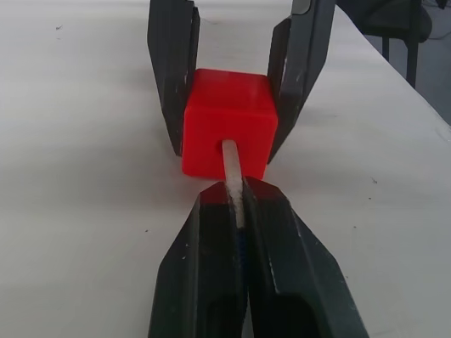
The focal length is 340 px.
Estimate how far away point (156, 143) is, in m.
0.127
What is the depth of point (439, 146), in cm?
13.3
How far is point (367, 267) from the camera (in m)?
0.094
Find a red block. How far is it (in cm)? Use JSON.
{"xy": [228, 122], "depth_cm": 10.2}
